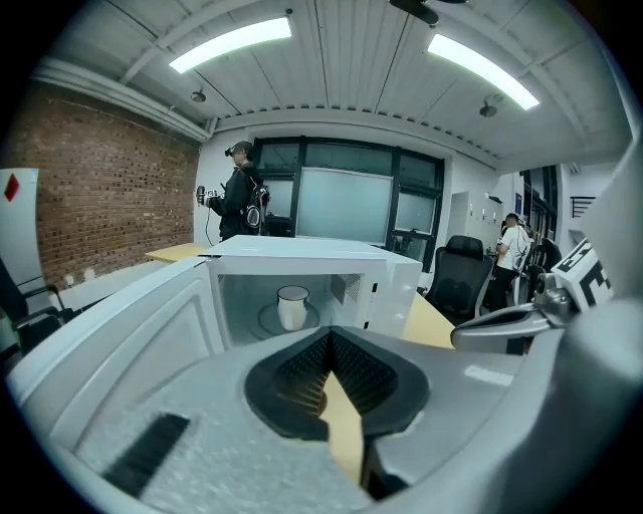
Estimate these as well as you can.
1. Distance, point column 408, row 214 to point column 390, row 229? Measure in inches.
17.7
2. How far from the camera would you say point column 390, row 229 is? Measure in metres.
2.490
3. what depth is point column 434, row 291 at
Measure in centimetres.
121.7
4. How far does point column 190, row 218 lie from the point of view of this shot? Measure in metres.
2.328
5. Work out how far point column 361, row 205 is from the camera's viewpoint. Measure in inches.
97.9
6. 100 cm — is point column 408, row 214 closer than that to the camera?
nope
